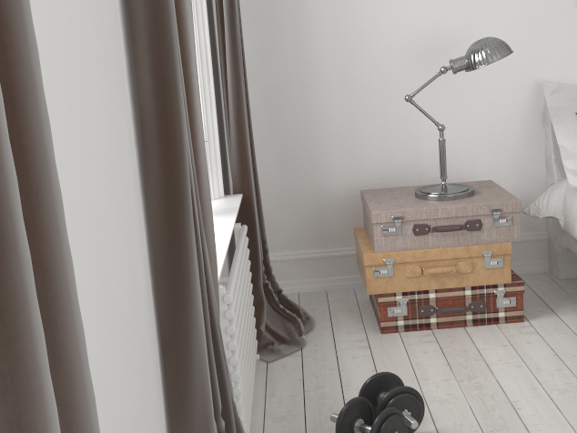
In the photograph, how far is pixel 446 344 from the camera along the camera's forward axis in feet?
11.1

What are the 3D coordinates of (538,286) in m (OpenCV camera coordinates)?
(1.25, 0.35, 4.01)

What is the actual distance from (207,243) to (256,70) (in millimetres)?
2178

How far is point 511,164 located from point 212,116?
1.68 meters

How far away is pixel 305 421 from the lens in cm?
298

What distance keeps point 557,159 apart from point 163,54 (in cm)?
284

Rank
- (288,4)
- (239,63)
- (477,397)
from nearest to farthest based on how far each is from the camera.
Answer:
(477,397), (239,63), (288,4)

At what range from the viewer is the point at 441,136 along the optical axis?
3.60m

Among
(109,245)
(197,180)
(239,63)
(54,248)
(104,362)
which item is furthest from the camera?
(239,63)

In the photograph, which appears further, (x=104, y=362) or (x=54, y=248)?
(x=104, y=362)

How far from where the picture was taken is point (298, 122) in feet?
13.4

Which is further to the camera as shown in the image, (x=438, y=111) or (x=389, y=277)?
(x=438, y=111)

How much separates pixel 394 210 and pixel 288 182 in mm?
844

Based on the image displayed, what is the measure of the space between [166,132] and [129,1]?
0.27 metres

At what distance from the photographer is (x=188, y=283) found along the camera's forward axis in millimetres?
1730

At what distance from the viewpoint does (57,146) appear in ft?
3.63

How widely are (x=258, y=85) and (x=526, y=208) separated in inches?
57.9

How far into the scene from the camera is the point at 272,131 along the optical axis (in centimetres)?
408

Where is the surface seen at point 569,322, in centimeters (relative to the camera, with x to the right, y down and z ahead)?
(123, 46, 351)

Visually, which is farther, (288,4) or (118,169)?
(288,4)

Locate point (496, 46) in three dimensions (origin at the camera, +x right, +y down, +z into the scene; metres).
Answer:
(0.90, -0.73, 3.42)

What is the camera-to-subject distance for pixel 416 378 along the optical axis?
122 inches

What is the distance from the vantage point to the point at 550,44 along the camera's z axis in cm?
399
